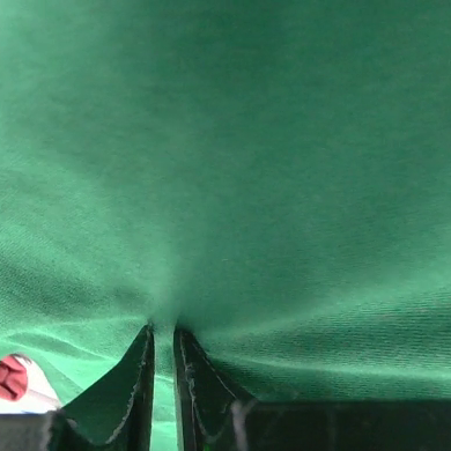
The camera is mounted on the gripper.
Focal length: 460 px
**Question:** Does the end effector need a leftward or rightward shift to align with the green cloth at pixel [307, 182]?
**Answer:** Right

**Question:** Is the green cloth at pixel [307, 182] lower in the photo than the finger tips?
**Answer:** No

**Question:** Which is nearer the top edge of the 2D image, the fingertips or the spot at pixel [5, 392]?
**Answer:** The fingertips

